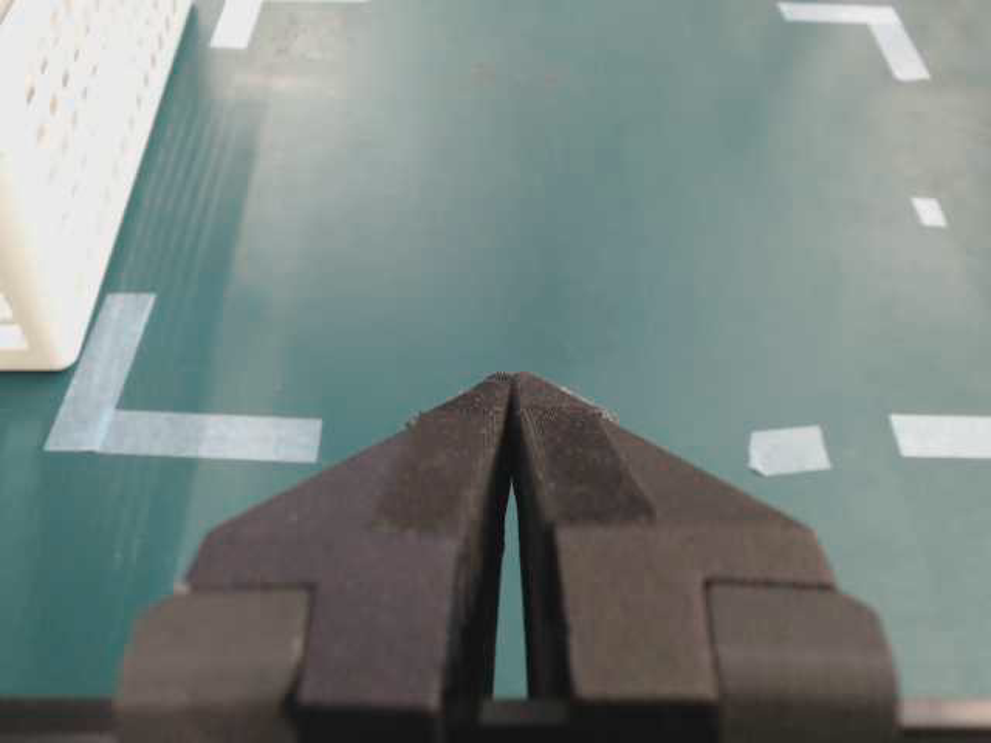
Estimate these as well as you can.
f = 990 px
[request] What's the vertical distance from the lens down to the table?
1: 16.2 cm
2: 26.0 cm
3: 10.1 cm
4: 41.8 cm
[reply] 2
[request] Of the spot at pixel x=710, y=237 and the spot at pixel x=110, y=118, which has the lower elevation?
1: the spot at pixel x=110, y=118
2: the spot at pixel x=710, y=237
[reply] 2
